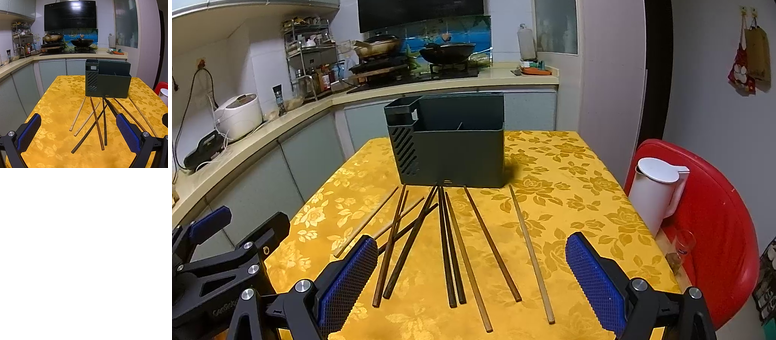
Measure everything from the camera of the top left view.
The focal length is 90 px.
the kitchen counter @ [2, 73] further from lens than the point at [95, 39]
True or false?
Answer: False
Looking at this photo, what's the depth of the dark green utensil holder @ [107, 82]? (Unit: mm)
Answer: 399 millimetres
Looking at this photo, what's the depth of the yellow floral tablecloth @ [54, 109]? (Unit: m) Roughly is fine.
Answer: 0.35 metres
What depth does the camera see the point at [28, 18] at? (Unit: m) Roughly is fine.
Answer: 1.03 metres
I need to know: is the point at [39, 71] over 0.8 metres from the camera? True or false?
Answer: True
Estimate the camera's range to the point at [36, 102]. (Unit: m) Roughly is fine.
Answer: 1.16 metres
